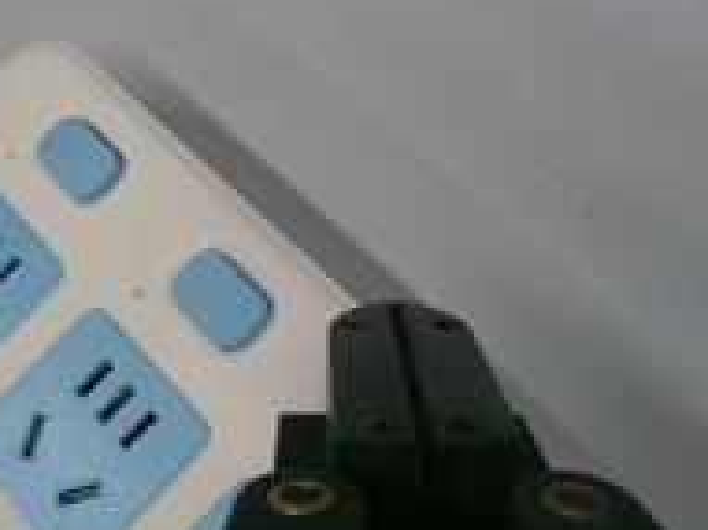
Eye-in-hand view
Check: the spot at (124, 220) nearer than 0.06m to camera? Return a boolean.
false
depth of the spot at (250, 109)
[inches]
7in
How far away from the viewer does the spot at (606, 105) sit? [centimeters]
17cm
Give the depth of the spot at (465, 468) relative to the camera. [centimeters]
7cm
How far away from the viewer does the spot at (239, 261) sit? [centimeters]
14cm
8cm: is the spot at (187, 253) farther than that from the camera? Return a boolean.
true
